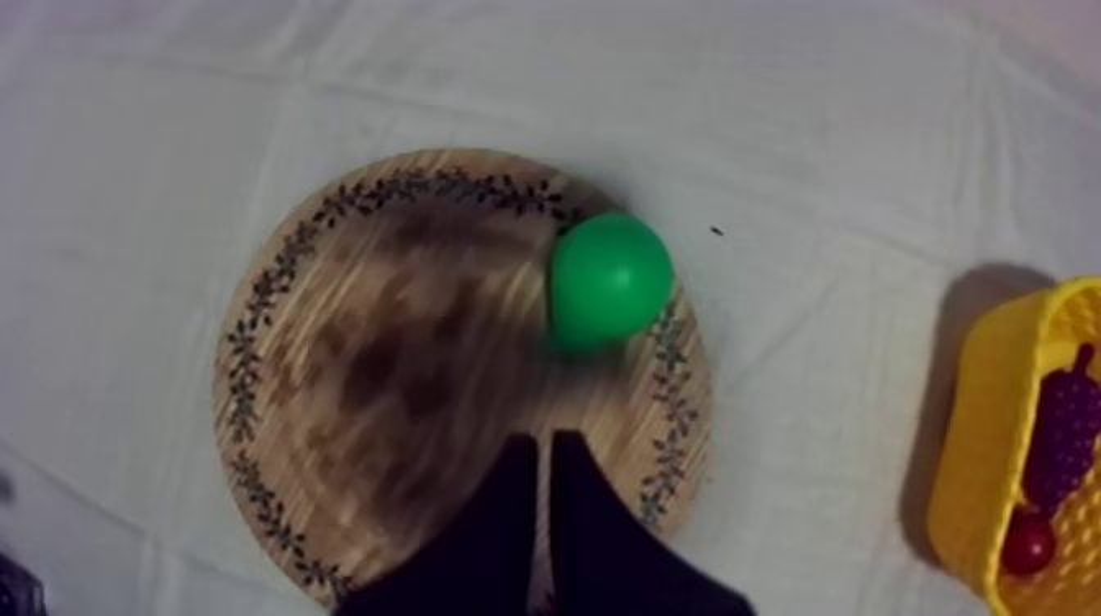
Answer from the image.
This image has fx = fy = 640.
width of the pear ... 64 mm
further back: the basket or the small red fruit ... the small red fruit
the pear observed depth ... 312 mm
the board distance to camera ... 370 mm
